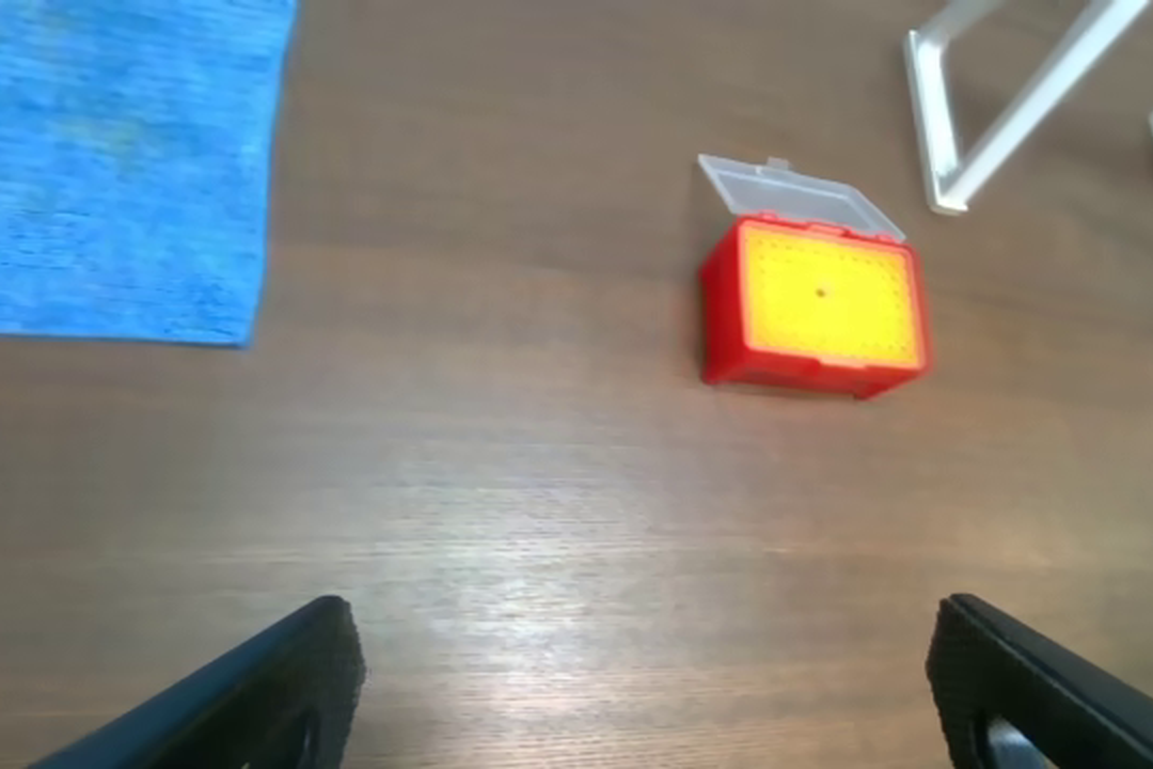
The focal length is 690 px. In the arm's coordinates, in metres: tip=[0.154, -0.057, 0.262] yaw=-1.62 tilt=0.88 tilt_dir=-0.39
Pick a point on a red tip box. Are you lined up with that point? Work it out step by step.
Red tip box: at (814, 310)
Spot straight below the gripper: (449, 632)
Gap right in the picture ≈ 0.177 m
Gap up in the picture ≈ 0.180 m
Picture right, in the arm's axes = (cos(yaw), sin(yaw)) = (cos(-1.62), sin(-1.62)) = (-0.049, -0.999)
Picture up, in the arm's axes = (-sin(yaw), cos(yaw)) = (0.999, -0.049)
Move = gap right × picture right + gap up × picture up = 0.177 × (-0.049, -0.999) + 0.180 × (0.999, -0.049) = (0.171, -0.186) m
New position = tip + move = (0.154, -0.057) + (0.171, -0.186) = (0.325, -0.243) m
Distance to move = √(0.171² + (-0.186)²) = 0.253 m
Lined up (within 0.02 m)? 0.253 ≥ 0.02, so no
